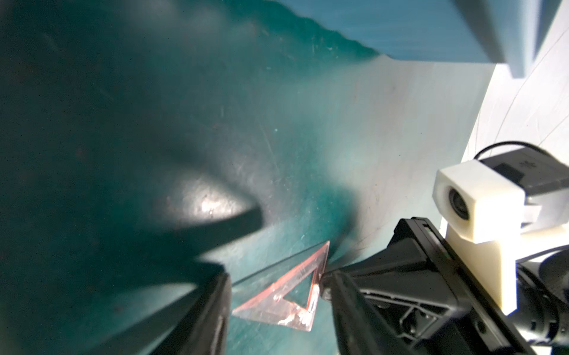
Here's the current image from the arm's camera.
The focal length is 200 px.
1. what's the real distance the surface at 434,113 to the surface at 133,295
(in centimeters)
30.1 cm
2. Which sits further from the lens, the surface at 340,265 or the surface at 251,256?
The surface at 340,265
3. What's farther from the viewpoint: the surface at 133,295 or the surface at 434,113?
The surface at 434,113
4. Please tell me the depth of the surface at 234,179 as seen from the camera. (in centimeters)
8.3 cm
5. From this vantage point, how far off is the surface at 210,305, in centimeters?
7.6 cm
6. What distance is the surface at 201,265 from the camera at, in centimeters?
8.5 cm
